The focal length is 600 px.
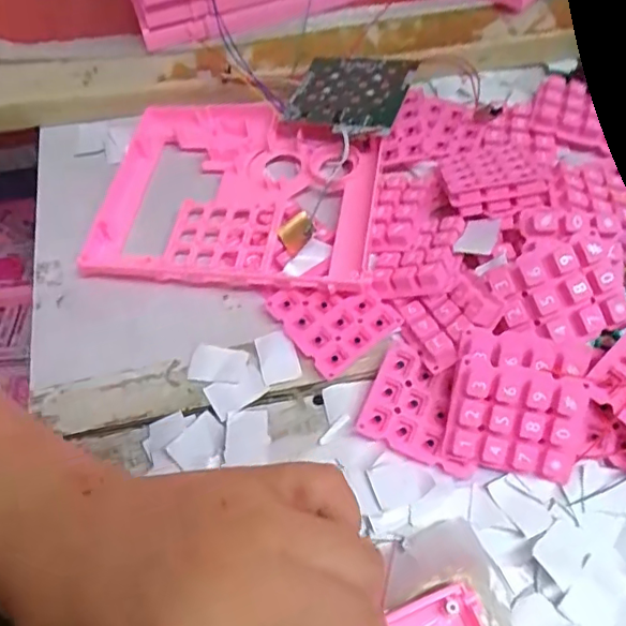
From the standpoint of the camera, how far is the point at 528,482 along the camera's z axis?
0.28m

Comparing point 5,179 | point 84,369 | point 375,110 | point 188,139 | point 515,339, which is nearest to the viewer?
point 515,339

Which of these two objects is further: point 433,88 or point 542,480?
point 433,88

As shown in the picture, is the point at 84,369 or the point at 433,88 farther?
the point at 433,88

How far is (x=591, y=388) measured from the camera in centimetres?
27.5

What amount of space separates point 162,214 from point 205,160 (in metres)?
0.05

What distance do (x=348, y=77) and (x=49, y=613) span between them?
0.33 meters

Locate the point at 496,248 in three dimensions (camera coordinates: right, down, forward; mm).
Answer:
(95, -33, 310)

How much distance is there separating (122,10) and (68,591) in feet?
1.59

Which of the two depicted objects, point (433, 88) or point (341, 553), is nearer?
point (341, 553)

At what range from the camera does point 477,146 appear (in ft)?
1.22

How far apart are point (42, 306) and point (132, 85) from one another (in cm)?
17.4

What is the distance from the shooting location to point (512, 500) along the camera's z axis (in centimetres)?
28.1

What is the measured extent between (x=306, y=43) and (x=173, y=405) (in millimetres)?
259

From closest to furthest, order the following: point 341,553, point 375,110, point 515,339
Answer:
point 341,553
point 515,339
point 375,110

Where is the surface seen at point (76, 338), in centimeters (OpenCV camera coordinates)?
(-12.9, 1.4, 32.9)

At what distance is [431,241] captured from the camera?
1.067ft

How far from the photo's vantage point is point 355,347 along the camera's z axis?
0.31 meters

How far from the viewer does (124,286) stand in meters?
0.34

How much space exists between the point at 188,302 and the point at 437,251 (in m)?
0.14

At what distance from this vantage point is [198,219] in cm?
35.3

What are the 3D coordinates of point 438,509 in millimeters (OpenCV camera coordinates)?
(59, 91, 279)

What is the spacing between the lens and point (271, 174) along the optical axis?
372 mm
